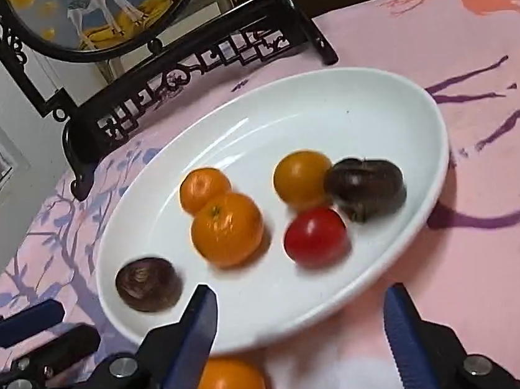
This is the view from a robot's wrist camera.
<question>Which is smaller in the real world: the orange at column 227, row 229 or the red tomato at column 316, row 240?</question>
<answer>The red tomato.</answer>
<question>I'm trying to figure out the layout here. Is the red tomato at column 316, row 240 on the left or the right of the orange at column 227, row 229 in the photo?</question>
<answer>Right.</answer>
